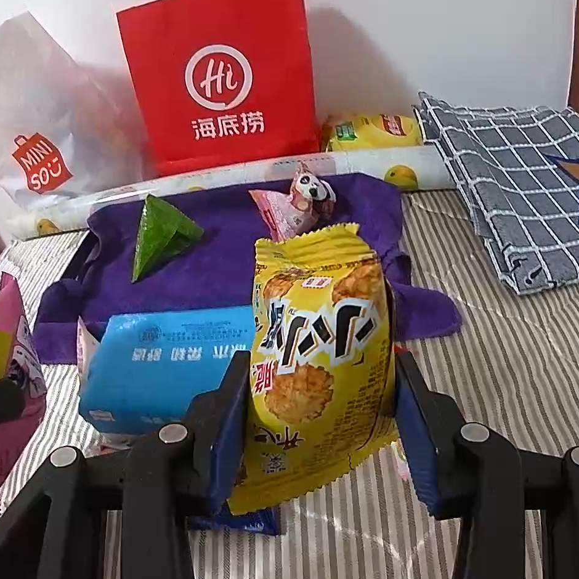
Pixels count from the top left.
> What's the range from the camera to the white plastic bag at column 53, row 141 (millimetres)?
389 millimetres.
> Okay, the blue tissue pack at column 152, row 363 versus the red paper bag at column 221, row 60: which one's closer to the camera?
The blue tissue pack.
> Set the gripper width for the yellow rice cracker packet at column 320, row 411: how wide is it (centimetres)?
3.9 centimetres.
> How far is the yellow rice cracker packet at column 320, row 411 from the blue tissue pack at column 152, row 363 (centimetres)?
16.8 centimetres.
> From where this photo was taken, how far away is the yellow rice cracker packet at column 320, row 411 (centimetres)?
8.9 centimetres.
